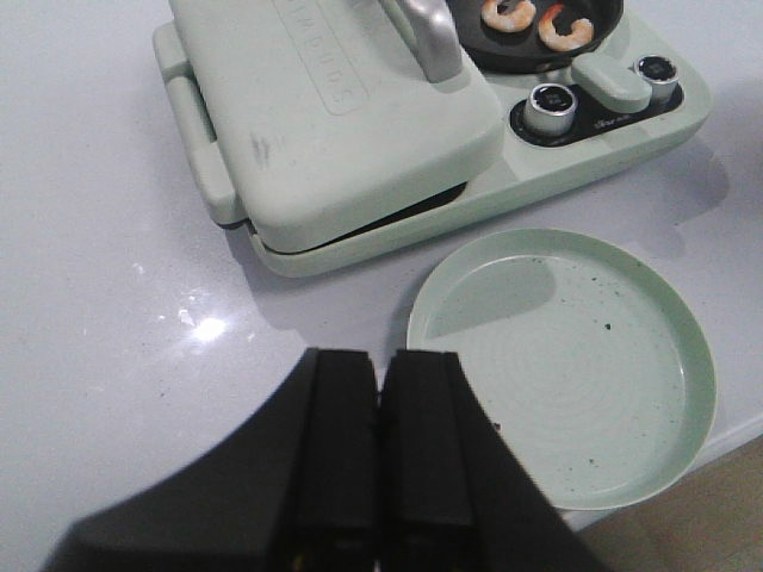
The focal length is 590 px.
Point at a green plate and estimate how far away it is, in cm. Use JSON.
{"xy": [572, 359], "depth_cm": 37.7}
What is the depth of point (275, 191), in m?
0.332
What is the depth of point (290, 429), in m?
0.085
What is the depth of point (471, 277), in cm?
40.8
